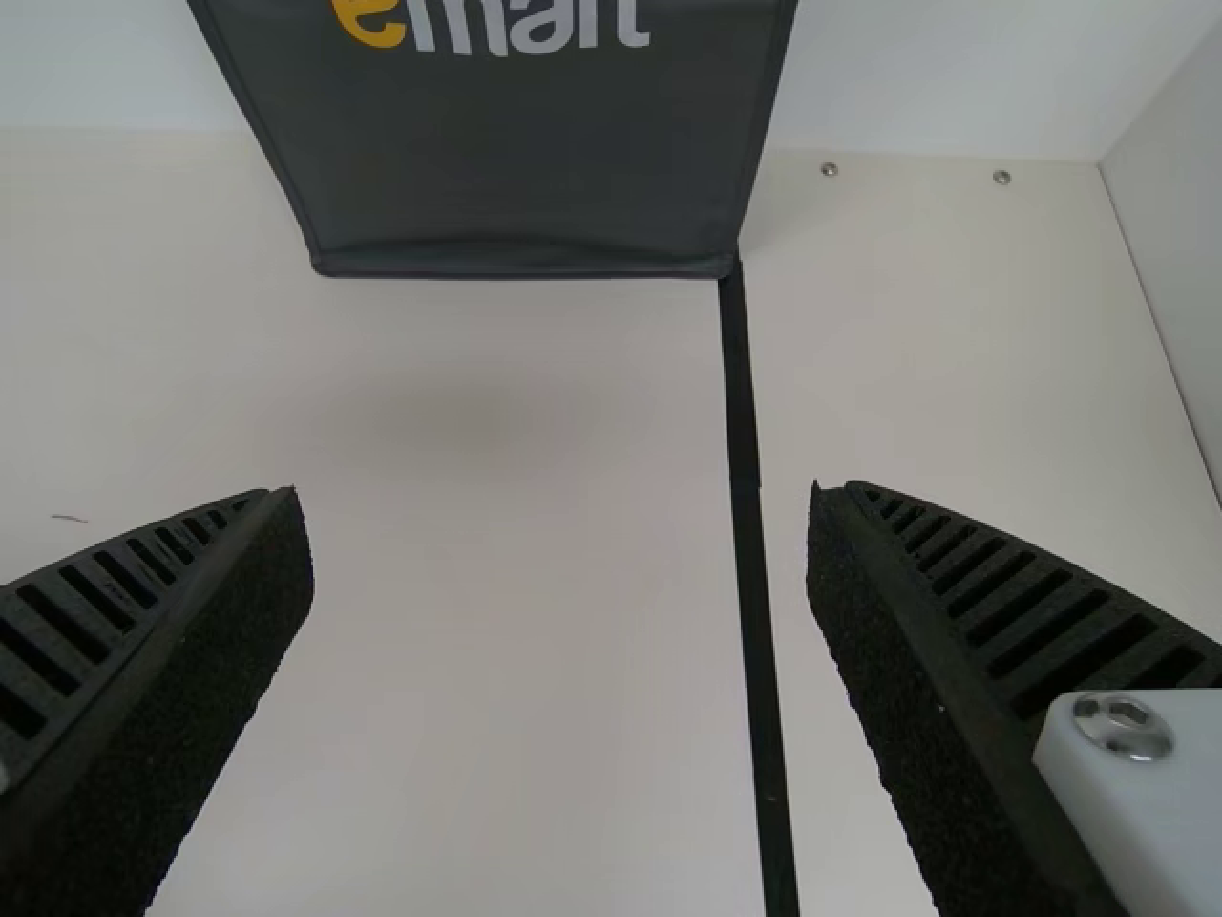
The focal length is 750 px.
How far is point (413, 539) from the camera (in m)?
0.447
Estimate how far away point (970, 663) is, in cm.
7.6
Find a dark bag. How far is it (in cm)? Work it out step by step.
Pixel: (447, 138)
Edge pixels: (258, 138), (762, 138)
Span in the image = 762 - 258 = 504 px
Actual span ≈ 28.9 cm
Depth = focal length · actual span / span in the image = 750 · 28.9 / 504 = 43.0 cm
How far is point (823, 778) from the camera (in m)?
0.401
